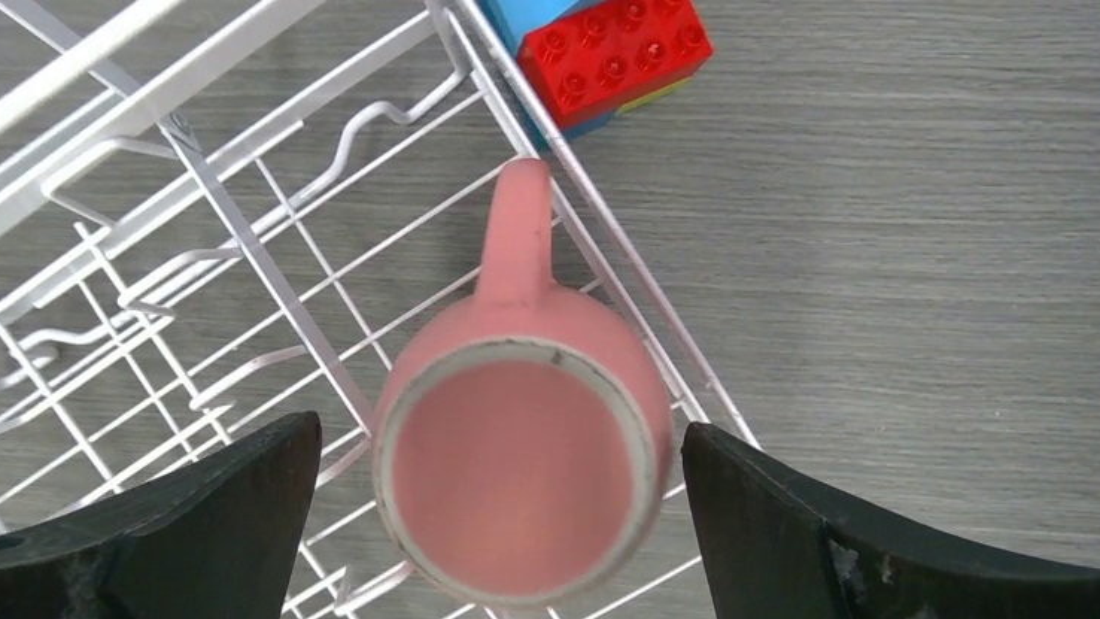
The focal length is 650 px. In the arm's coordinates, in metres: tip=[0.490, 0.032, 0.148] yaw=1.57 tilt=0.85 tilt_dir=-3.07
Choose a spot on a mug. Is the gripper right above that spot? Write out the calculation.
Mug: at (520, 448)
Where the gripper would land: (495, 432)
Offset right in the image ≈ 0.007 m
Offset up in the image ≈ 0.001 m
Image right, in the arm's axes = (cos(yaw), sin(yaw)) = (cos(1.57), sin(1.57)) = (0.001, 1.000)
Image up, in the arm's axes = (-sin(yaw), cos(yaw)) = (-1.000, 0.001)
Move = offset right × image right + offset up × image up = 0.007 × (0.001, 1.000) + 0.001 × (-1.000, 0.001) = (-0.001, 0.007) m
Target = tip + move = (0.490, 0.032) + (-0.001, 0.007) = (0.489, 0.039) m
Length of the move = √((-0.001)² + 0.007²) = 0.007 m
Lined up (within 0.02 m)? 0.007 < 0.02, so yes
